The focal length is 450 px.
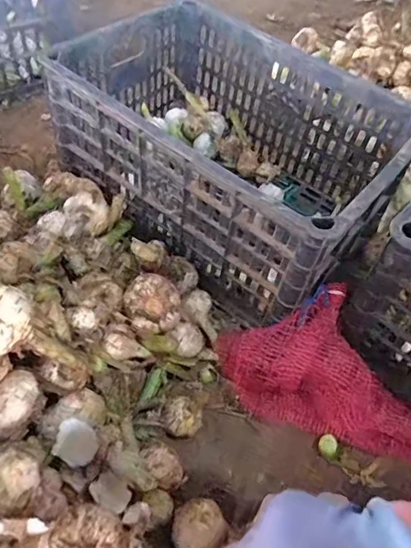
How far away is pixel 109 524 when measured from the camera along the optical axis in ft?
1.172

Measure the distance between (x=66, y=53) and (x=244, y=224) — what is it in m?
0.322

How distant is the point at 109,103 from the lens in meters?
0.510

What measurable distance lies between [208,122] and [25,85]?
0.381 m

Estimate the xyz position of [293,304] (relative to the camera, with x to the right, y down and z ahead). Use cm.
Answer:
(10.0, 3.4, 50.9)

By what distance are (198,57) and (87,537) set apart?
674 millimetres

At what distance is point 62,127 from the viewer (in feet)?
2.029

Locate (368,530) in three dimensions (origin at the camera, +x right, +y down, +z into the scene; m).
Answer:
(0.097, 0.151, 0.272)

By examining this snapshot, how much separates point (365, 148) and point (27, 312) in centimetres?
52.5

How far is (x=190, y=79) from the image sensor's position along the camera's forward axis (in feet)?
2.482

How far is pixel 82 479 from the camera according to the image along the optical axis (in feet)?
1.398

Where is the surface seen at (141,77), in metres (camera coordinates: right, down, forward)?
(-0.101, -0.310, 0.695)

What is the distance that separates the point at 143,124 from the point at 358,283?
0.974ft

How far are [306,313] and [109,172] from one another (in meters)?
0.330

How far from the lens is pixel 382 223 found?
0.734 meters

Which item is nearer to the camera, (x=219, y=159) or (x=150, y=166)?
(x=150, y=166)

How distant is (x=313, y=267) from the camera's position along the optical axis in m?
0.464

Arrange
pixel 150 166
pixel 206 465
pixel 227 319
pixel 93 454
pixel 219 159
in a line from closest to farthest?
pixel 93 454 < pixel 206 465 < pixel 150 166 < pixel 227 319 < pixel 219 159

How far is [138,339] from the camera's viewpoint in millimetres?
517

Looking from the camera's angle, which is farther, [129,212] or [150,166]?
[129,212]

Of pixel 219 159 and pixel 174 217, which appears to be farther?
pixel 219 159

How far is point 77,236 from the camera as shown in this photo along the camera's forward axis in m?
0.541

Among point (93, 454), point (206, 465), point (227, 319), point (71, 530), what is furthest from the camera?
point (227, 319)
